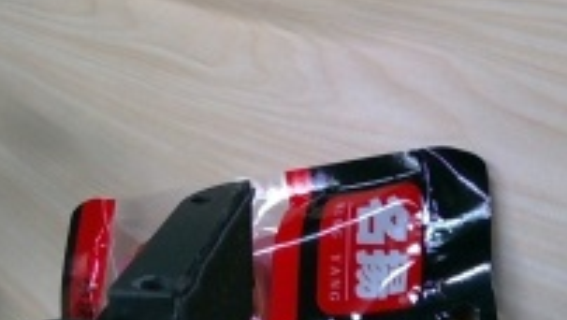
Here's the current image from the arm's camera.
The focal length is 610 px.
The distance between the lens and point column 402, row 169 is 19.6 centimeters.
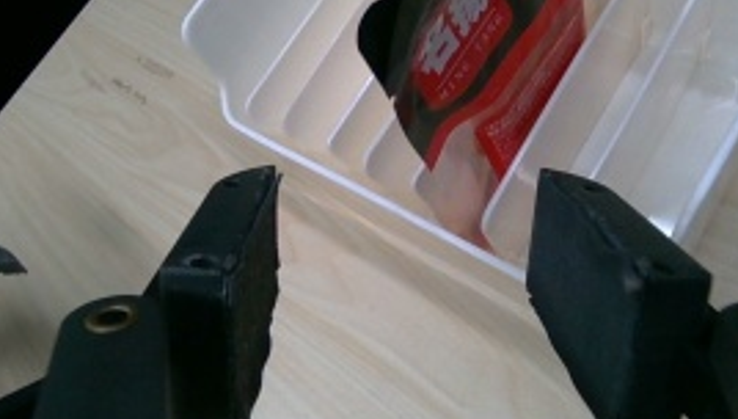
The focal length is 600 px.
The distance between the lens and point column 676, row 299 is 7.0 centimeters.
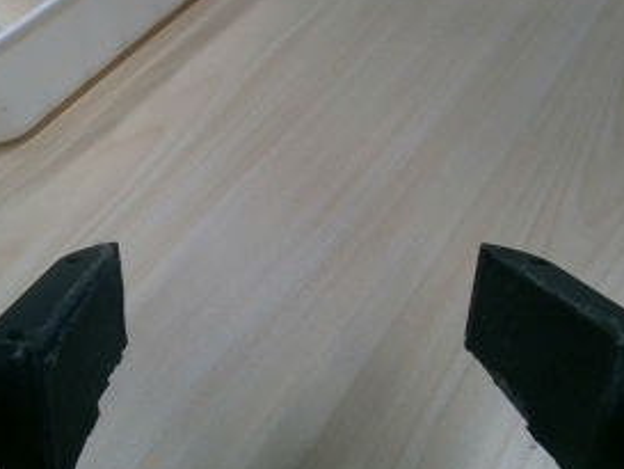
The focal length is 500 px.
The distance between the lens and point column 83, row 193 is 19.9 centimeters.
